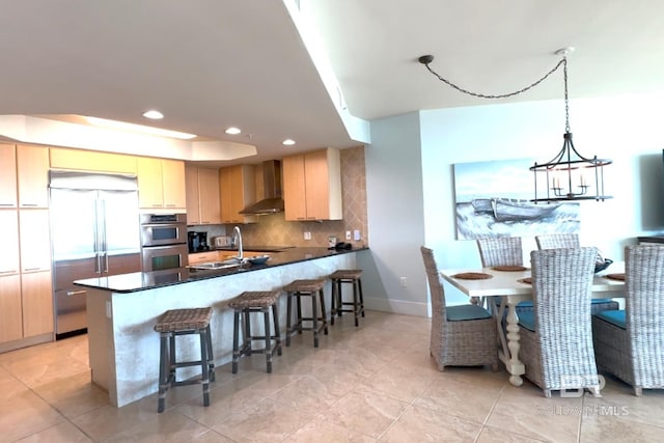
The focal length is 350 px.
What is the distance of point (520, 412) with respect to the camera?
7.50 ft

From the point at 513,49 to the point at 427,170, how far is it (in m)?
1.84

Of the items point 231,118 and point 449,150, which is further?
point 449,150

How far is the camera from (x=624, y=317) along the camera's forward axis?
8.47 feet

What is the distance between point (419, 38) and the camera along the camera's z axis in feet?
8.80

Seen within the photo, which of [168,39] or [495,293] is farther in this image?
[495,293]

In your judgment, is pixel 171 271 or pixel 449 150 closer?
pixel 171 271

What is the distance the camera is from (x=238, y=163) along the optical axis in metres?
6.06

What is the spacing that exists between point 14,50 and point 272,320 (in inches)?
117

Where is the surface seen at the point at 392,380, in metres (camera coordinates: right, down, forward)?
(0.48, 1.26, 2.82)

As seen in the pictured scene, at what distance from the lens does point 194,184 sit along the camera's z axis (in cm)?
606

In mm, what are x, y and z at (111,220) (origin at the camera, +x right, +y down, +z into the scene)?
(-2842, -13, 4562)

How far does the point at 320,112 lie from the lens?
11.1ft

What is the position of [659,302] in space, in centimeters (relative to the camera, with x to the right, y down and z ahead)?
(214, 53, 231)

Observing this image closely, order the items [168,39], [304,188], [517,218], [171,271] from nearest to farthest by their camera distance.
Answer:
1. [168,39]
2. [171,271]
3. [517,218]
4. [304,188]

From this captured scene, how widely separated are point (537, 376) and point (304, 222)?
3.97 meters

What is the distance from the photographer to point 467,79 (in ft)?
11.5

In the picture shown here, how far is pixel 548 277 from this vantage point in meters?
2.38

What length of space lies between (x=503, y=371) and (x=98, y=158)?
509 cm

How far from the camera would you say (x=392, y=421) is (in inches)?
88.4

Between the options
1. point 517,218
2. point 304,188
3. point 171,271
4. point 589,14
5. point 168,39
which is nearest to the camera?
point 168,39

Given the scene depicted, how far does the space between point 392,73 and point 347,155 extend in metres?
1.99

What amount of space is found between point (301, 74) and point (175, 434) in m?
2.48
